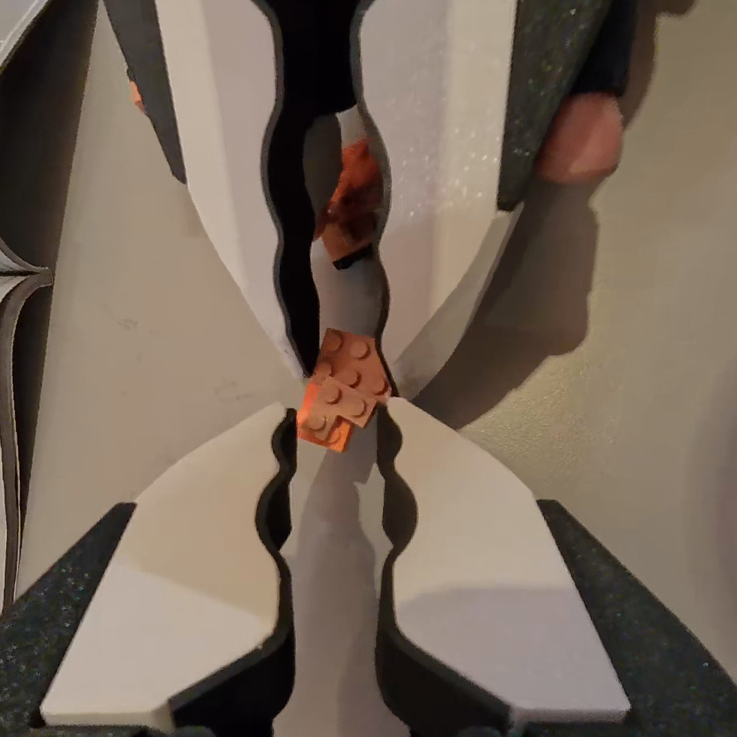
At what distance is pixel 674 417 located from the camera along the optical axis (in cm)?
16.0

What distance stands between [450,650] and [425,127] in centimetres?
8.8

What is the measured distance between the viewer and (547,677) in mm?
63

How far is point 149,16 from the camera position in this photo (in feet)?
0.39

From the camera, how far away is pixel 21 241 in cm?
22.3

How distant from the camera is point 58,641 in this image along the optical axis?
0.07 meters

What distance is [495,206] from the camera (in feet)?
0.36

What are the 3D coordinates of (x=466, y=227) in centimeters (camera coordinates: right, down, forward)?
(1.8, -2.5, 11.1)

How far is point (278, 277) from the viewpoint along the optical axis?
13.4cm

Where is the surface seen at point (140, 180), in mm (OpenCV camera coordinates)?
(-87, -68, 216)

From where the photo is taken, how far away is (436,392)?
0.17 metres

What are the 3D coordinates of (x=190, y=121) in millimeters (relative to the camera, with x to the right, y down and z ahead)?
(-39, -51, 125)

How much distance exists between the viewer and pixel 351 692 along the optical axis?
6.23 inches
